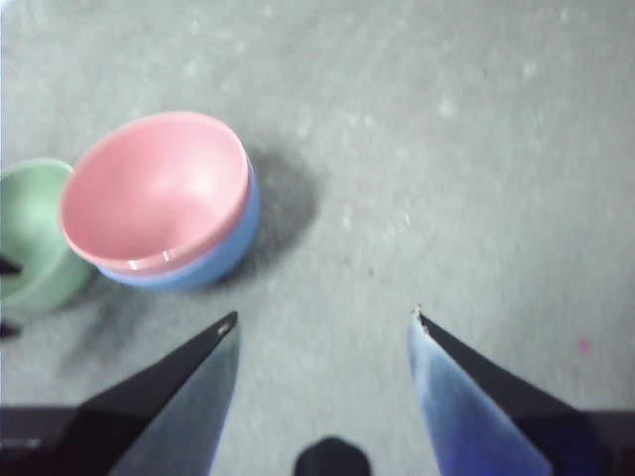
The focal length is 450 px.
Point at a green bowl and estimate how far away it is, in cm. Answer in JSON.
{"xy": [54, 273], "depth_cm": 36.6}
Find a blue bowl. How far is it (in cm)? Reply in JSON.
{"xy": [210, 267], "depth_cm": 32.3}
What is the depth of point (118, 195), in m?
0.392
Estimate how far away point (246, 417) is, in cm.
33.6
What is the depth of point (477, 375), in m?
0.093
